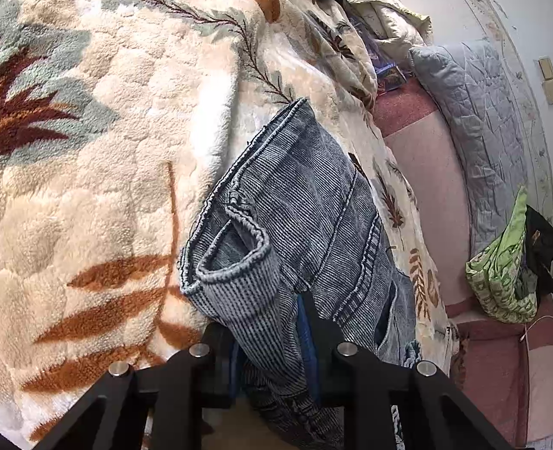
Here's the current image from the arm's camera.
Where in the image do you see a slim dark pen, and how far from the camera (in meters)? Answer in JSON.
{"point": null, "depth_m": null}
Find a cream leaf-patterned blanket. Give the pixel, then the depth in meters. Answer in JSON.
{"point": [68, 176], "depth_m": 0.08}
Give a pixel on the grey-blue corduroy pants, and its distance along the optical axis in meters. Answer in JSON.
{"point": [313, 219], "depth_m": 0.15}
